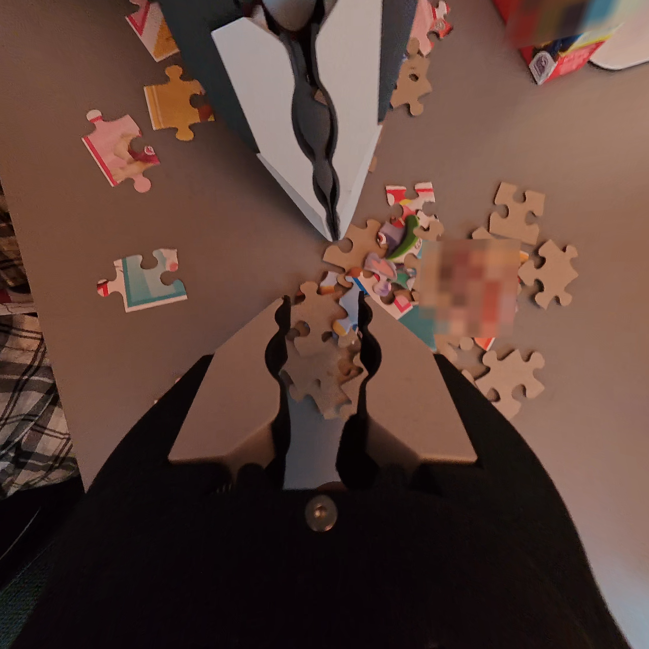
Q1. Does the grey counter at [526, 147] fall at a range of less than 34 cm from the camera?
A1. Yes.

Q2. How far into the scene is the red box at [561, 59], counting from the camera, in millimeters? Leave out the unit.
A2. 191

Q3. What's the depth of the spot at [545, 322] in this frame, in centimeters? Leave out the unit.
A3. 18.9

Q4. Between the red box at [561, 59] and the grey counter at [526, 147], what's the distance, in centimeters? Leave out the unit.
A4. 5.8

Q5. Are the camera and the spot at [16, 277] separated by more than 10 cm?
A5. Yes.

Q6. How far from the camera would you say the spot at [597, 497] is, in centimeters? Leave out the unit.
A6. 18.0

